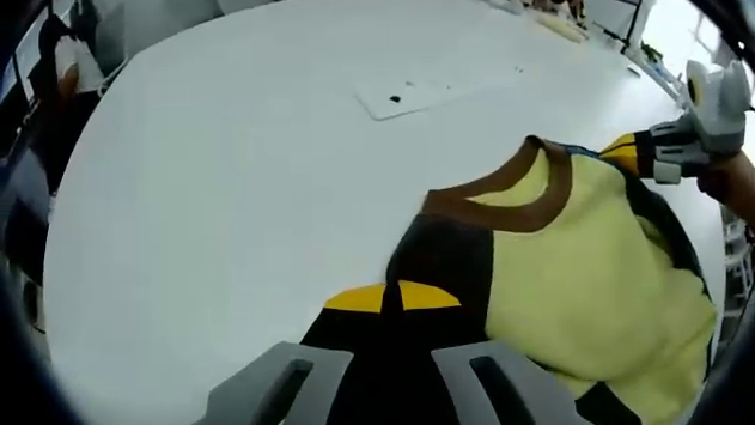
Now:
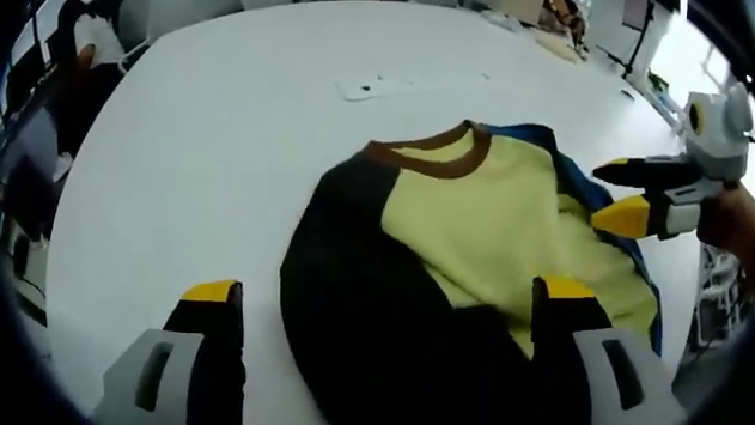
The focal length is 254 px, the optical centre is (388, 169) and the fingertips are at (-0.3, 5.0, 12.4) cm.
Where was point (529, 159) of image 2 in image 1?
[605, 182]
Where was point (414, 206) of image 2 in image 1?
[520, 284]
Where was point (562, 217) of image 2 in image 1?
[651, 249]
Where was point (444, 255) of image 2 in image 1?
[564, 349]
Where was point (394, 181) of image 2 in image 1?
[491, 254]
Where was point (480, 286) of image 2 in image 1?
[599, 369]
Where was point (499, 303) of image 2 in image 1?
[611, 376]
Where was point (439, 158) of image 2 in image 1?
[522, 200]
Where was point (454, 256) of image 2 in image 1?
[575, 350]
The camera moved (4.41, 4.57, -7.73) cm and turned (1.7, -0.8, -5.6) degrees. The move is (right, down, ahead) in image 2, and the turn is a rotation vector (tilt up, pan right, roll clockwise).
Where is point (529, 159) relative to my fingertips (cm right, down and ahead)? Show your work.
Match in image 1: (605, 182)
Lens distortion: too large to triangulate
Estimated depth: about 23.3 cm
Right of the camera: about 14.5 cm
Down from the camera: about -1.0 cm
From the fingertips = (right, down, depth) - fingertips = (14.5, -1.0, 23.3) - (-0.3, 5.0, 12.4) = (14.8, -6.0, 10.9) cm
Would the fingertips close on that exact spot? no
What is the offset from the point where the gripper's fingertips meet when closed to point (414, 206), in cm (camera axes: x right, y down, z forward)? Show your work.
Match in image 1: (520, 284)
Lens distortion: too large to triangulate
Estimated depth: about 17.6 cm
Right of the camera = (x - centre x) * depth / focal length = (414 - 388) * 17.6 / 254 = 1.8 cm
Down from the camera = (y - centre y) * depth / focal length = (206 - 169) * 17.6 / 254 = 2.6 cm
From the fingertips = (right, down, depth) - fingertips = (1.8, 2.6, 17.6) - (-0.3, 5.0, 12.4) = (2.1, -2.4, 5.2) cm
Would the fingertips close on that exact spot? no
